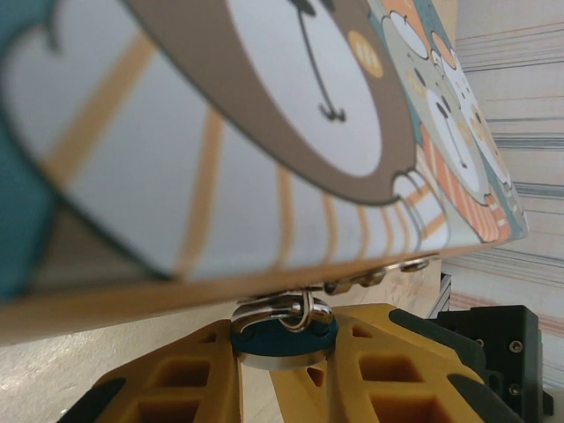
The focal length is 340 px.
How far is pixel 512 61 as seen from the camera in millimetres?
481

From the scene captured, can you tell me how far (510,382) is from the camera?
0.413 feet

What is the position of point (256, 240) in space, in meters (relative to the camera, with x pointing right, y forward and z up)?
(-0.003, 0.039, -0.003)

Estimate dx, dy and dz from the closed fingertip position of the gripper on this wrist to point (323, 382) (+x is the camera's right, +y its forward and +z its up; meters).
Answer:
(0.013, 0.012, -0.019)

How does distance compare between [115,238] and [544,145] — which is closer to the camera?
[115,238]

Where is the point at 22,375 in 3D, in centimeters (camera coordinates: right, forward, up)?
(-9.1, 12.0, -5.9)

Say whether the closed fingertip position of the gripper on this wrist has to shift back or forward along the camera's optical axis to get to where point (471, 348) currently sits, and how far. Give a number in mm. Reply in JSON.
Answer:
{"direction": "forward", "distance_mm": 26}

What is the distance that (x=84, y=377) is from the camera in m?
0.137

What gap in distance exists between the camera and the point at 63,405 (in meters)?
0.132

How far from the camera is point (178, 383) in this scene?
7.3 centimetres

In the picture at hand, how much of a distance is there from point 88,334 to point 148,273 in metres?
0.127

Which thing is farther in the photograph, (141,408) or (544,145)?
(544,145)

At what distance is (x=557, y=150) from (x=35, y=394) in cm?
62.0

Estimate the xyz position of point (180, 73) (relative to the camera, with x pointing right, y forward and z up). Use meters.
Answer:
(-0.011, 0.039, 0.016)

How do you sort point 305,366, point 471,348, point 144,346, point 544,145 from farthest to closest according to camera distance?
point 544,145 → point 144,346 → point 471,348 → point 305,366

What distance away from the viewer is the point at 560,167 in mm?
484

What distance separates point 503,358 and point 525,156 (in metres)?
0.488

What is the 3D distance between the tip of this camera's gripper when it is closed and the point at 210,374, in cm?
3.2

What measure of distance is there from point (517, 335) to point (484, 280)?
0.547m

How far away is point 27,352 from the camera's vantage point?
0.120 meters

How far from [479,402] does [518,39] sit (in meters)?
0.577

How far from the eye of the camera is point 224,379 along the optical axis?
6.6 cm

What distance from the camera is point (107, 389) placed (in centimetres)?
6.0

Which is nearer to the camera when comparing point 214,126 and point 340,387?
point 214,126

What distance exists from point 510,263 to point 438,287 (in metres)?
0.125

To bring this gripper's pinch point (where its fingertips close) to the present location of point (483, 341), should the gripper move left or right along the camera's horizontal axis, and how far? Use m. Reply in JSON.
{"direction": "right", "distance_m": 0.083}

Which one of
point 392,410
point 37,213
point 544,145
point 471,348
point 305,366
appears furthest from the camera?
point 544,145
